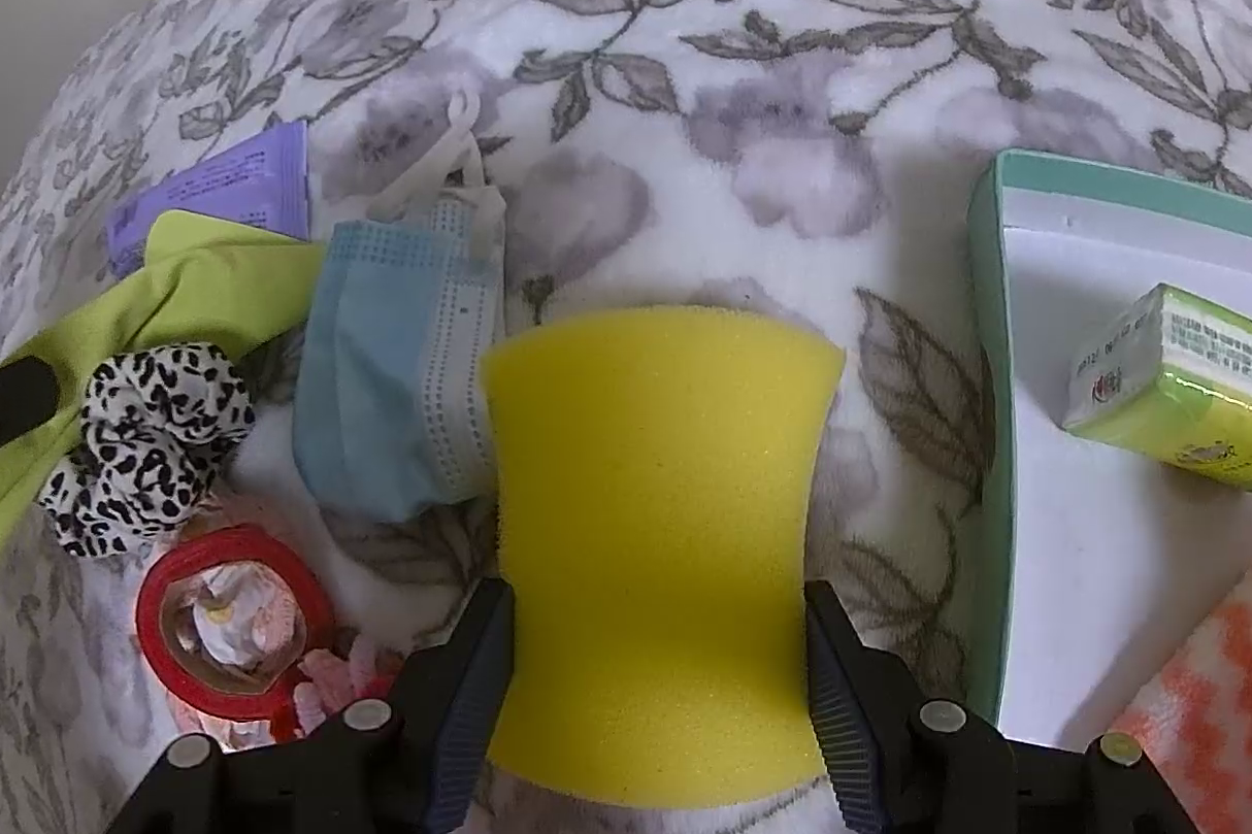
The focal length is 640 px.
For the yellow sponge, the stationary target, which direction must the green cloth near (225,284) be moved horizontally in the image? right
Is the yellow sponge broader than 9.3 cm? no
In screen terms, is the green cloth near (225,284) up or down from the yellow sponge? up
